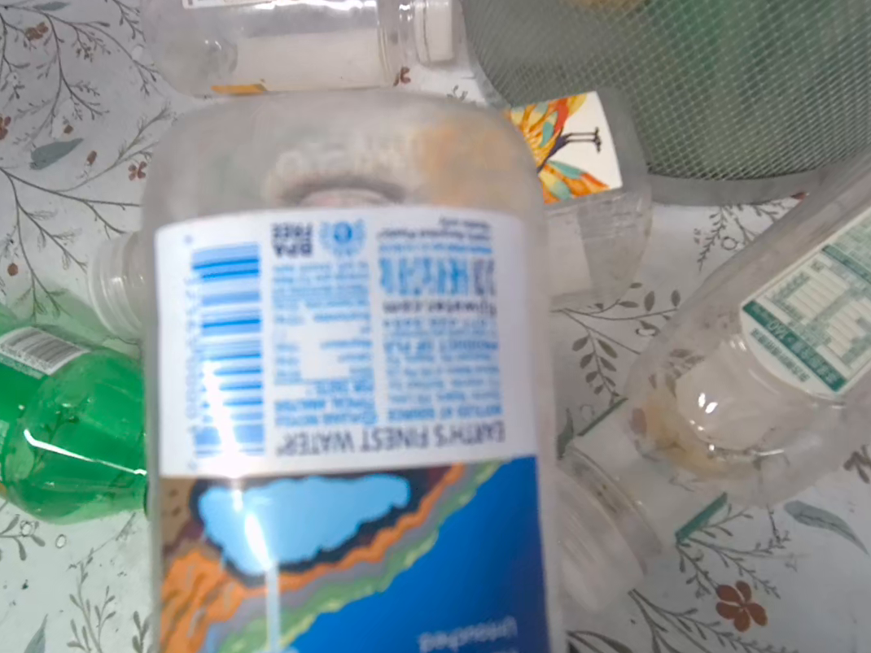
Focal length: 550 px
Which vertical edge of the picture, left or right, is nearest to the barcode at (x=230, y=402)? Left
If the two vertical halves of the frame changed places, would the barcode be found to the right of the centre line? Yes
